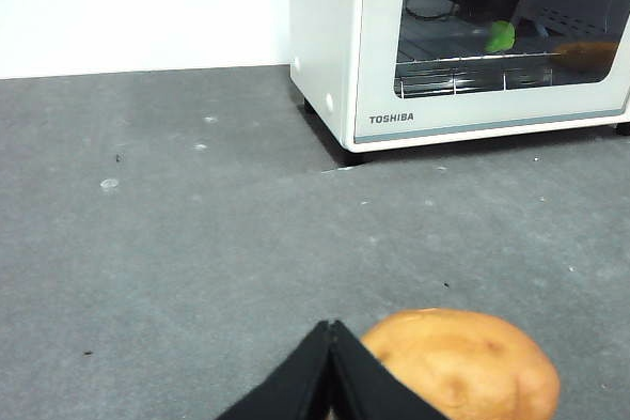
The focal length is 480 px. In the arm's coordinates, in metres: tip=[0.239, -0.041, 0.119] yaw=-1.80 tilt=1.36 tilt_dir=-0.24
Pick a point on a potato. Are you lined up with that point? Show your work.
Potato: pixel (467, 367)
Going straight down, the gripper lands: below the image
Offset right in the image ≈ 0.055 m
Offset up in the image ≈ 0.047 m
Image right, in the arm's axes = (cos(yaw), sin(yaw)) = (cos(-1.80), sin(-1.80)) = (-0.227, -0.974)
Image up, in the arm's axes = (-sin(yaw), cos(yaw)) = (0.974, -0.227)
Move = offset right × image right + offset up × image up = 0.055 × (-0.227, -0.974) + 0.047 × (0.974, -0.227) = (0.033, -0.064) m
New position = tip + move = (0.239, -0.041) + (0.033, -0.064) = (0.272, -0.105) m
Length of the move = √(0.033² + (-0.064)²) = 0.072 m
Lined up (within 0.02 m)? 0.072 ≥ 0.02, so no
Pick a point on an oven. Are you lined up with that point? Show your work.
Oven: pixel (343, 67)
Going straight down, the gripper lands: below the image
Offset right in the image ≈ 0.012 m
Offset up in the image ≈ 0.325 m
Image right, in the arm's axes = (cos(yaw), sin(yaw)) = (cos(-1.80), sin(-1.80)) = (-0.227, -0.974)
Image up, in the arm's axes = (-sin(yaw), cos(yaw)) = (0.974, -0.227)
Move = offset right × image right + offset up × image up = 0.012 × (-0.227, -0.974) + 0.325 × (0.974, -0.227) = (0.314, -0.085) m
New position = tip + move = (0.239, -0.041) + (0.314, -0.085) = (0.553, -0.126) m
Length of the move = √(0.314² + (-0.085)²) = 0.325 m
Lined up (within 0.02 m)? 0.325 ≥ 0.02, so no
